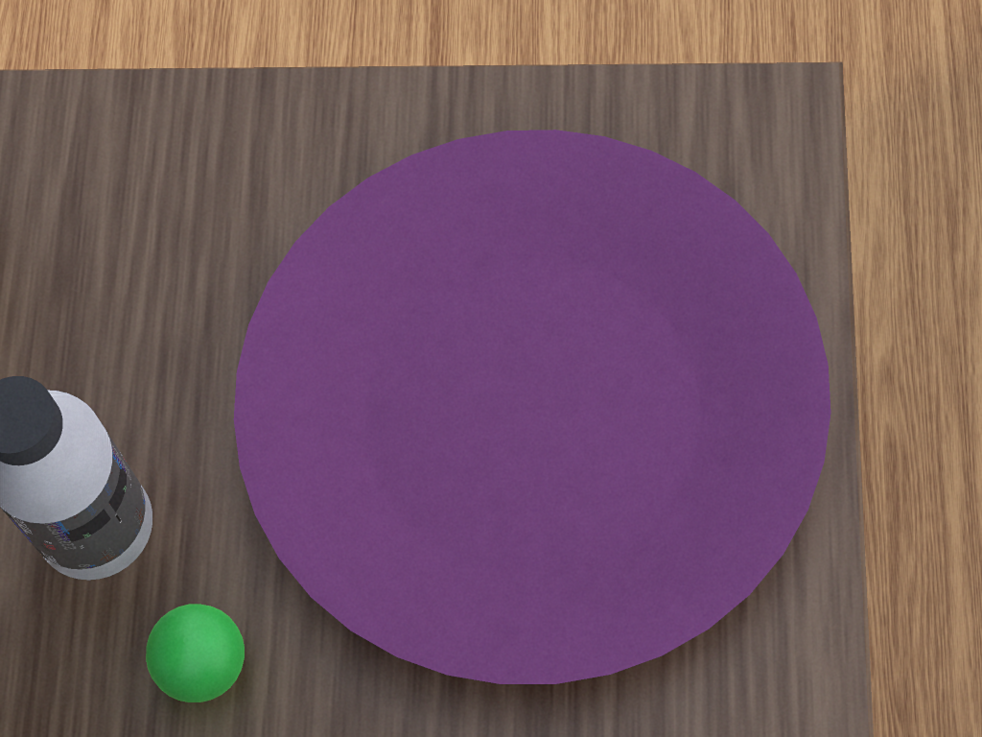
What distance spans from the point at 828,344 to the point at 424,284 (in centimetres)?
17.3

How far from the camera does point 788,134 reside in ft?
3.01

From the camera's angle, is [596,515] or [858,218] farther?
[858,218]

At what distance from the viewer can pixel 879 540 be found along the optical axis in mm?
1778

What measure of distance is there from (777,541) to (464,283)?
0.585ft

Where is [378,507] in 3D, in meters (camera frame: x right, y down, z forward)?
(-0.046, 0.057, 0.856)

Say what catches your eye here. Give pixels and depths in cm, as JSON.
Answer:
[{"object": "bottle", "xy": [68, 483], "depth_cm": 77.4}]

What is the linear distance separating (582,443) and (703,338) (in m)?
0.07

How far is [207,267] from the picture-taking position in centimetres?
90.9

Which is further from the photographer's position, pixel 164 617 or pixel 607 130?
pixel 607 130

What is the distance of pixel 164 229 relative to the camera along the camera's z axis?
3.011 feet

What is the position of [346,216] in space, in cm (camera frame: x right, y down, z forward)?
(-6.2, -6.5, 89.0)

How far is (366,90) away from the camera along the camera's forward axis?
3.080 feet

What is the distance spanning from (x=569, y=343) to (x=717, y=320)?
63 mm

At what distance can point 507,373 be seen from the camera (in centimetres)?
87.7

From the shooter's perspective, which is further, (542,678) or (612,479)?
(612,479)

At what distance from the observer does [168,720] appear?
83.3 centimetres

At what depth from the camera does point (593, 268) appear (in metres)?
0.89
